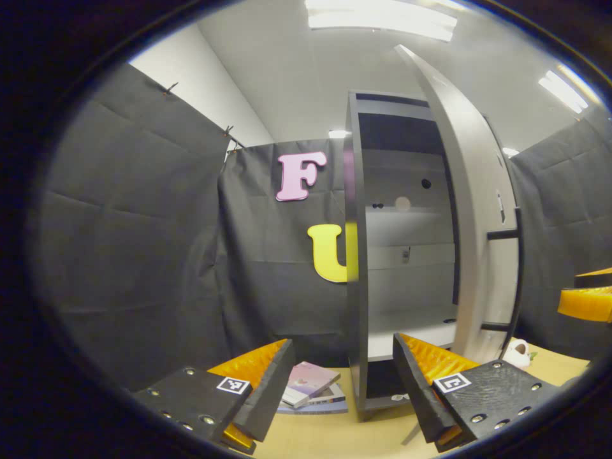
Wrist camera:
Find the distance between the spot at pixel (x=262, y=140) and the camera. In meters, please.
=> 2.541 m
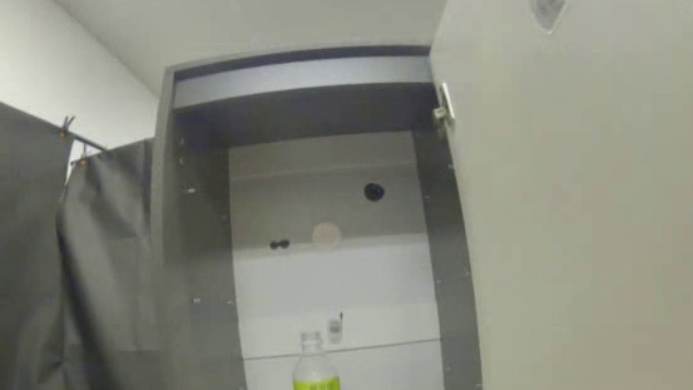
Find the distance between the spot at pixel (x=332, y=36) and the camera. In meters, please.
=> 2.692 m
